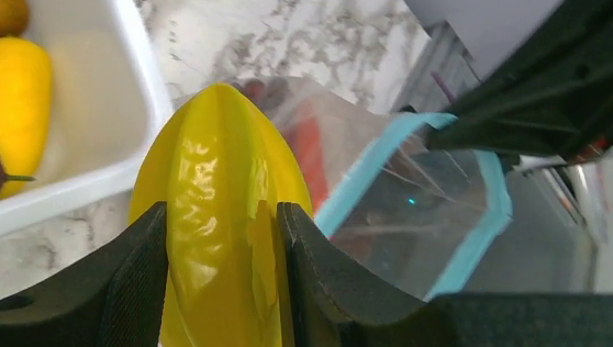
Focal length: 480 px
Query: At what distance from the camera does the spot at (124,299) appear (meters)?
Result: Approximately 0.085 m.
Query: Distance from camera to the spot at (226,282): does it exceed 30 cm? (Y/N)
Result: N.
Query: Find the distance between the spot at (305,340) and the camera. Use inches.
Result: Approximately 3.4 in.
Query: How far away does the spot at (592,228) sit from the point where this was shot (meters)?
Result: Approximately 1.024 m.
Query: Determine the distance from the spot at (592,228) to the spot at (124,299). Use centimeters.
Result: Approximately 111.7 cm.
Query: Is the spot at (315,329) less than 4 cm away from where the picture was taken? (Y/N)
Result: N.
